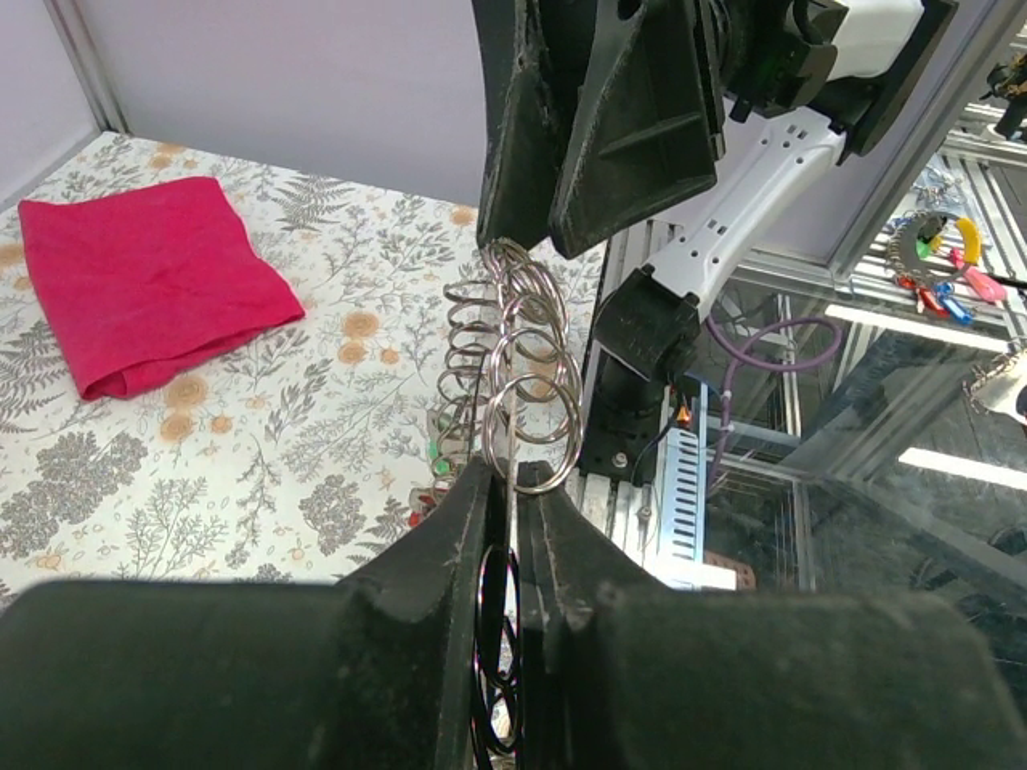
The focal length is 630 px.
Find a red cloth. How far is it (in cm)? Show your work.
Location: (151, 281)
Opposite edges: (45, 313), (242, 228)
Span in pixels = √((242 - 45)² + (313 - 228)²) = 215 px
Physical span ≈ 21.8 cm
Depth = focal length · physical span / span in pixels = 630 · 21.8 / 215 = 63.9 cm
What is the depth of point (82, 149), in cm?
82.6
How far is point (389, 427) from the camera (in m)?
0.593
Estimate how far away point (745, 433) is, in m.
0.632
